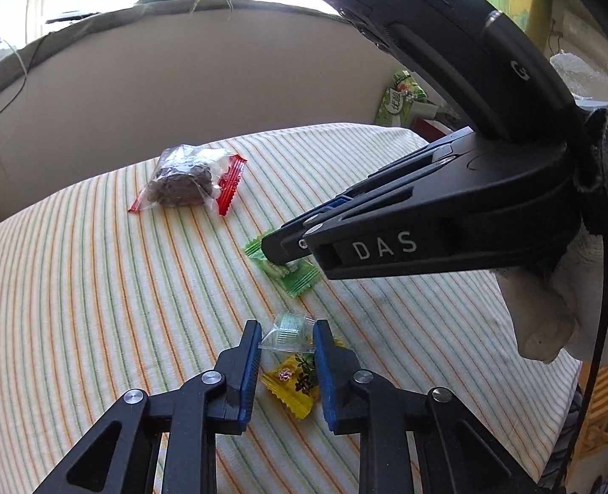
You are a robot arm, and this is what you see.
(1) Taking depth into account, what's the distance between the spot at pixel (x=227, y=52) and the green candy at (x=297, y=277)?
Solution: ~52.1 centimetres
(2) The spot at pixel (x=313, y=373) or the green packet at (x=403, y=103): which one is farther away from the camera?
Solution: The green packet at (x=403, y=103) is farther.
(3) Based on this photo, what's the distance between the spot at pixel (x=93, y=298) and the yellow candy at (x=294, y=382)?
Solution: Just about 12.5 centimetres.
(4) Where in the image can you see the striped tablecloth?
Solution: (x=80, y=284)
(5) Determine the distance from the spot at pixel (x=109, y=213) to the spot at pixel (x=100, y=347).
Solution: 10.6 centimetres or so.
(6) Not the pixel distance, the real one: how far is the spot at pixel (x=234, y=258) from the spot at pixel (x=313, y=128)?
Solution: Somewhere around 20.8 centimetres.
